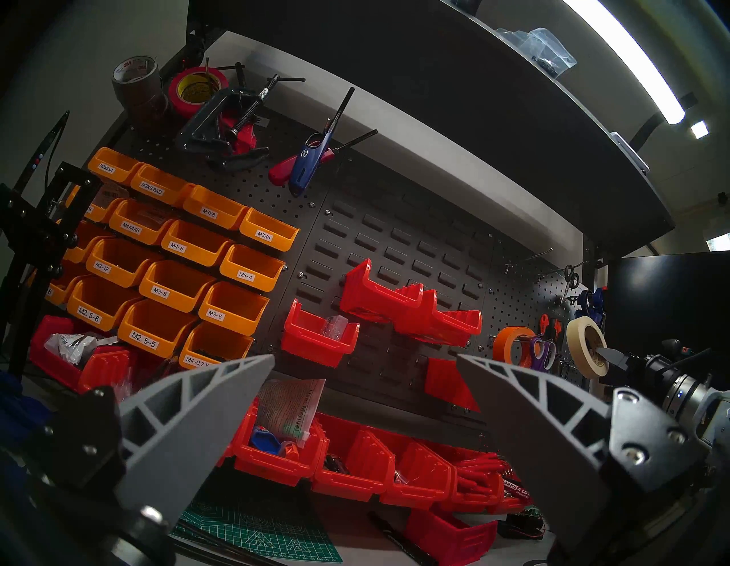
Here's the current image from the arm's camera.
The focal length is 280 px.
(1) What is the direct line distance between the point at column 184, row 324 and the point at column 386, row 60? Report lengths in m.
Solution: It's about 0.696 m.
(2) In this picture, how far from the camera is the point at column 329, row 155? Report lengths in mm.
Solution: Somewhere near 534 mm.
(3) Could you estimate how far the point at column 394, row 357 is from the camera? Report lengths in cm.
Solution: 58.4 cm or so.
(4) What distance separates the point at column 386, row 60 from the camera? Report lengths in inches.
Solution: The camera is 22.8 in from the point at column 386, row 60.
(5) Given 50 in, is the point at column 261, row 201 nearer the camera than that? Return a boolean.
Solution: true
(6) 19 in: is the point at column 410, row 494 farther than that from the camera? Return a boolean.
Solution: false
